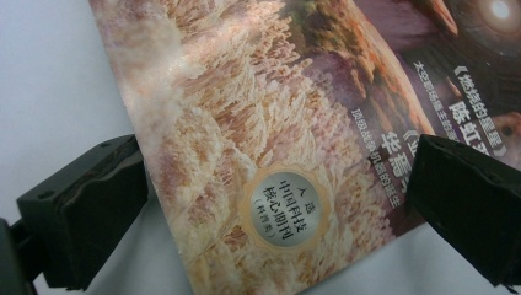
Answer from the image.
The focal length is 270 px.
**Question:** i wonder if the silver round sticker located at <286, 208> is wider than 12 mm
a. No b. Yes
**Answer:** b

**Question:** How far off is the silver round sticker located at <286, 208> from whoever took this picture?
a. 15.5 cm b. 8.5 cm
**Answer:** b

